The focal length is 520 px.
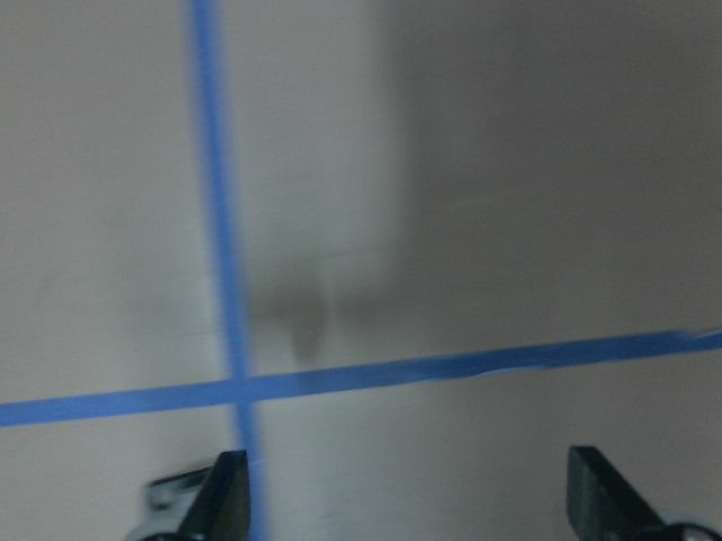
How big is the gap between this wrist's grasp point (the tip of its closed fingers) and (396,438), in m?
0.053

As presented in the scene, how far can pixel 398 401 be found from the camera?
0.686 ft

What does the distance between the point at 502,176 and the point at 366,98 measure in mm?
57

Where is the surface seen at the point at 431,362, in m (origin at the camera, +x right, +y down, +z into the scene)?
(0.027, 0.035, 0.206)

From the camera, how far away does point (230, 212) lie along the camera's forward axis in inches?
7.68

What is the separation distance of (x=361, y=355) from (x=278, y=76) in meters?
0.109

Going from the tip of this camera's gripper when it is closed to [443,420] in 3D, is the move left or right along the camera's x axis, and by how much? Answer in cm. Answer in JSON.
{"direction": "right", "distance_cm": 2.0}

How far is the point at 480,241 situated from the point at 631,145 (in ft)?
0.212

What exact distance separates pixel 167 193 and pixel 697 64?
0.198 meters

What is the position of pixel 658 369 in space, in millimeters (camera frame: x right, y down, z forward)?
(117, 38, 208)

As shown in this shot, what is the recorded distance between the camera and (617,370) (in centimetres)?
20.7

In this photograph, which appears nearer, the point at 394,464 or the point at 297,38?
the point at 297,38

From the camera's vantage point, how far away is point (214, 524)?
114 mm

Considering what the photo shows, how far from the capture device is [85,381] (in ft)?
0.678

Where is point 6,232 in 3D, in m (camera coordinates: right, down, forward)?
(-0.134, -0.015, 0.196)

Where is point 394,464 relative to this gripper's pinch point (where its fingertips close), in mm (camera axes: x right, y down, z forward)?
(0, 21, 54)

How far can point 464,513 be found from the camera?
0.218m

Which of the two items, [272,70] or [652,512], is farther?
[272,70]

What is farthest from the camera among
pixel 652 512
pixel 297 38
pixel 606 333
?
pixel 606 333

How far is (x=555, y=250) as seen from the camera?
7.82 inches

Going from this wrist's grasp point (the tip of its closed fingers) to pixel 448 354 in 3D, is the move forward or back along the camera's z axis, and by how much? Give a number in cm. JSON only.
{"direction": "forward", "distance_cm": 4.5}

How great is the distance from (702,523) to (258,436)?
0.620 ft

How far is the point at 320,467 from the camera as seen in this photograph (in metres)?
0.214

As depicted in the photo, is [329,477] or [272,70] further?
[329,477]

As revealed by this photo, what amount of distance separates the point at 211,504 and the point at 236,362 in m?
0.092

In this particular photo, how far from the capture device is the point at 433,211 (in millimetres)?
195

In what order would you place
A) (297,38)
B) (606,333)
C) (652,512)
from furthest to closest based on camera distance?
(606,333) > (297,38) > (652,512)
